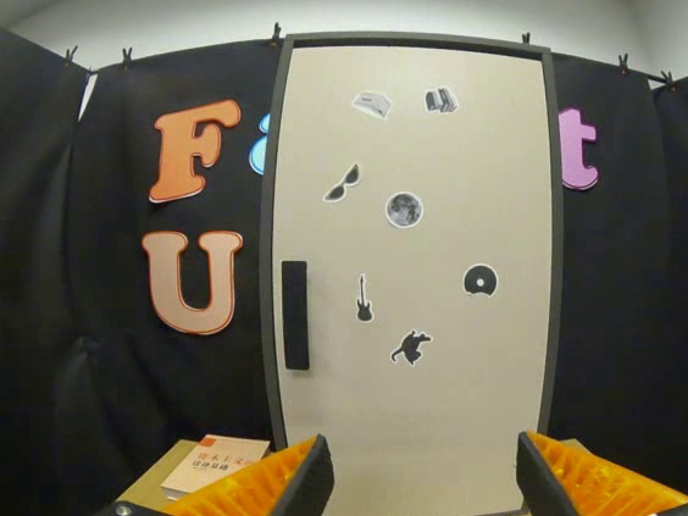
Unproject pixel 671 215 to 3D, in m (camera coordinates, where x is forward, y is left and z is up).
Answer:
(0.938, -1.008, 0.173)

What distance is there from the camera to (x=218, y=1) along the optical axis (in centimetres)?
114.4

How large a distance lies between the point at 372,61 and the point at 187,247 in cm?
79.3

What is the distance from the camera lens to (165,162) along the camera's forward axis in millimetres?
1044

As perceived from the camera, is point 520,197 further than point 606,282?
No

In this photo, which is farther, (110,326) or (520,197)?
(110,326)

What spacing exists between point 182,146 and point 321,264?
0.831 metres

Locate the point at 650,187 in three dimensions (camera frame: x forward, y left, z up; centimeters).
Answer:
(97.0, -94.5, 27.6)

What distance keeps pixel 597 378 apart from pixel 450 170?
101.3 centimetres

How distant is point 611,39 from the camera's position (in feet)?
3.433

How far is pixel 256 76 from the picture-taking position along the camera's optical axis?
102.4 cm

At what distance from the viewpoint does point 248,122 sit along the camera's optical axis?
1022mm

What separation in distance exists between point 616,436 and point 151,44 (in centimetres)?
226.9

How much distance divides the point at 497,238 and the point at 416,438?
0.291 meters

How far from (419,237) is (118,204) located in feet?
3.290

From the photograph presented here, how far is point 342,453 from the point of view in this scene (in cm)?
43.7

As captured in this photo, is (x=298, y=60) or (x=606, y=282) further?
(x=606, y=282)

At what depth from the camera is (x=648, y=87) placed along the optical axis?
0.964 meters

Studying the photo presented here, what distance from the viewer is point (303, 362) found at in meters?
0.434

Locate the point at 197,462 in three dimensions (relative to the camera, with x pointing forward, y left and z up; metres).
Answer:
(0.637, 0.305, -0.436)

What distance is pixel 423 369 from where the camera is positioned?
0.432 m
